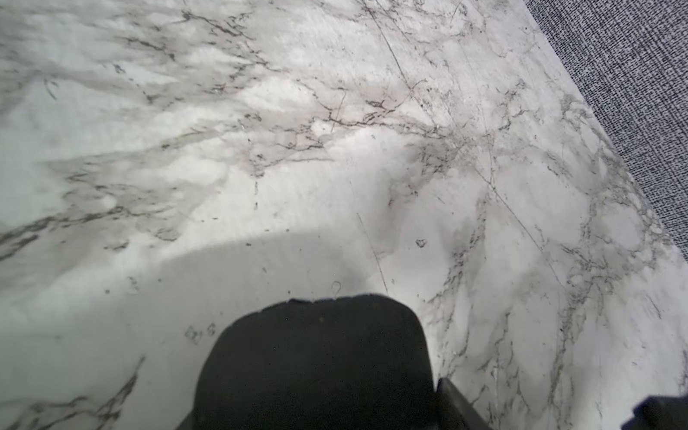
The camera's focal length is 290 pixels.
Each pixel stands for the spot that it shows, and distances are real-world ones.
The segment joining pixel x=634, y=224 and pixel x=551, y=336 has a length of 26.1 cm.
The range from the camera to pixel x=283, y=86 is 15.8 cm.
For pixel x=20, y=57 versus pixel x=538, y=18, the deeper object is pixel x=538, y=18.
The distance from pixel x=359, y=179 to pixel x=440, y=125 is 9.9 cm.
The nearer to the camera, of pixel x=440, y=125 and pixel x=634, y=224, is pixel x=440, y=125.
Of pixel x=359, y=179 and pixel x=551, y=336, the camera is closer to pixel x=359, y=179.
